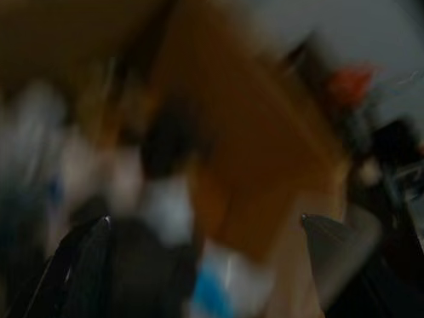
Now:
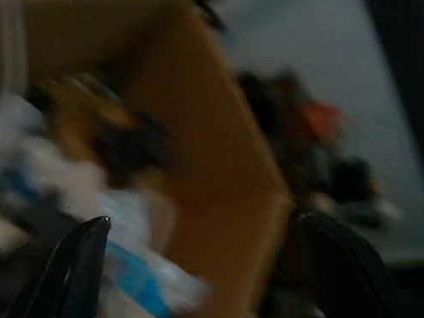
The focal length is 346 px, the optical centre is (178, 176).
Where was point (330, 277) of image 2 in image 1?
on the gripper
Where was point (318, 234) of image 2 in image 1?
on the gripper
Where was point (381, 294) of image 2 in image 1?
on the gripper
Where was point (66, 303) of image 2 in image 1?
on the gripper
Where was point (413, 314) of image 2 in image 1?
on the gripper
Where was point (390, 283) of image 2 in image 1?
on the gripper
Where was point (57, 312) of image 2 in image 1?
on the gripper
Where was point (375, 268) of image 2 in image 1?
on the gripper
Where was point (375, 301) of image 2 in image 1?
on the gripper
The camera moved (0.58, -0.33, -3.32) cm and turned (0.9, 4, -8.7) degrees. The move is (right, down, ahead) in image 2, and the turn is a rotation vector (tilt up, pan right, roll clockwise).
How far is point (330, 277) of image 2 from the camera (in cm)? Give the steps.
In image 1: it moves with the camera, so can't triangulate
Depth ~ 8.9 cm
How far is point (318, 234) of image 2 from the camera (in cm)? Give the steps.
In image 1: it moves with the camera, so can't triangulate
Depth ~ 9.4 cm
